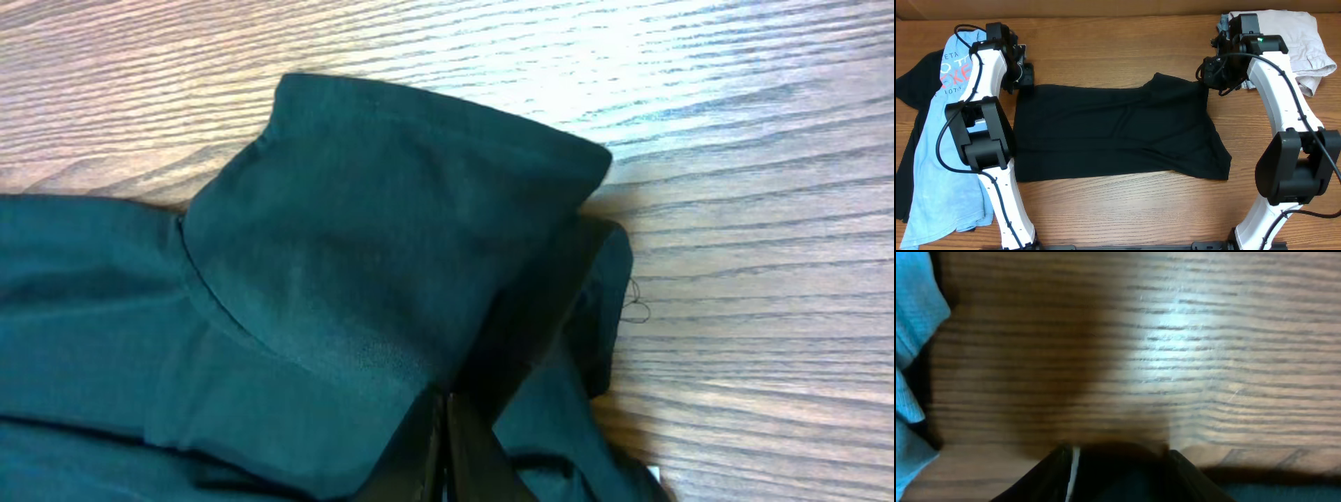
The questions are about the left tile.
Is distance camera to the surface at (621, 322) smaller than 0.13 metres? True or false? false
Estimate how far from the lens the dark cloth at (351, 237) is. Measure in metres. ~0.216 metres
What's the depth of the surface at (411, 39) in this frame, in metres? ~0.203 metres
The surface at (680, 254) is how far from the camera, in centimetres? ~18.6 centimetres
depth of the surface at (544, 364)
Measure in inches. ~7.7 inches
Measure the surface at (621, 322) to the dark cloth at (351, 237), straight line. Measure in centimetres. ~12.9 centimetres
